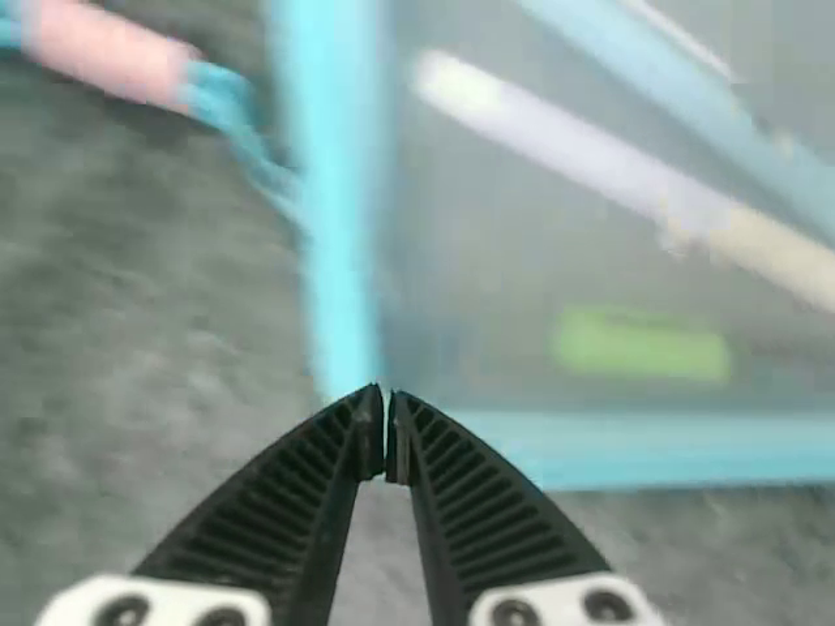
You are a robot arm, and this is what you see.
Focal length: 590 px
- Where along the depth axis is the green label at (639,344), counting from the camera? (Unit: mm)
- Looks like 154 millimeters.
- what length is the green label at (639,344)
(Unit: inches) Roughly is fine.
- Approximately 2 inches.
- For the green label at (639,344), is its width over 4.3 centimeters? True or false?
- False
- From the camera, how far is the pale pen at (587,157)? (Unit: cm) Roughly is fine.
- Close to 14 centimeters.
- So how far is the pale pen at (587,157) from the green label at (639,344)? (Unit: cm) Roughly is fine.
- Straight line: 5 centimeters.
